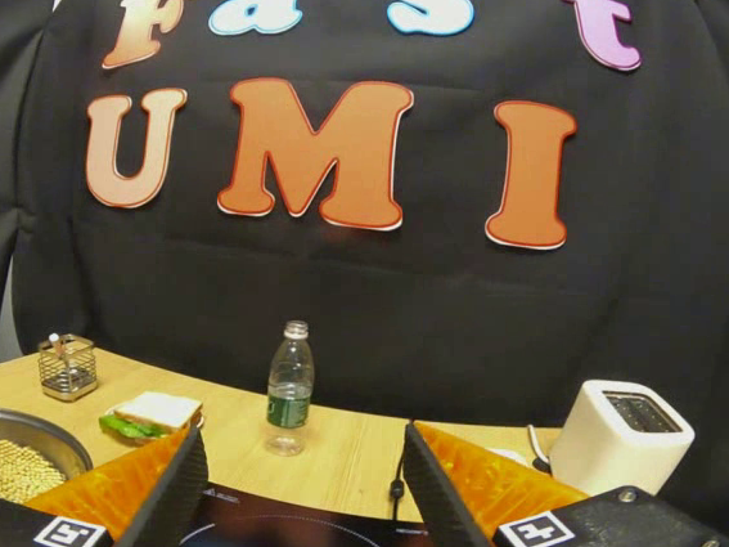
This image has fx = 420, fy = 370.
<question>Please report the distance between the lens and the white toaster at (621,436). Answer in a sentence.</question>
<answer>It's roughly 34.3 centimetres from the lens.</answer>
